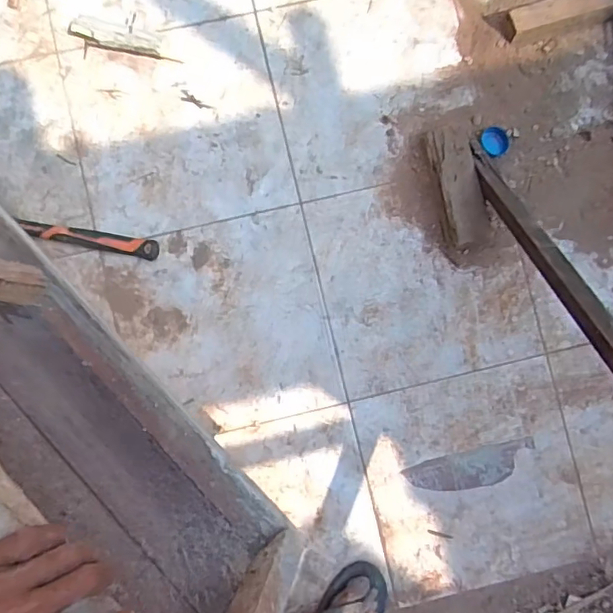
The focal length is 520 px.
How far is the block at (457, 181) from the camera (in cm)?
95.5
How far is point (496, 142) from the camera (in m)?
0.964
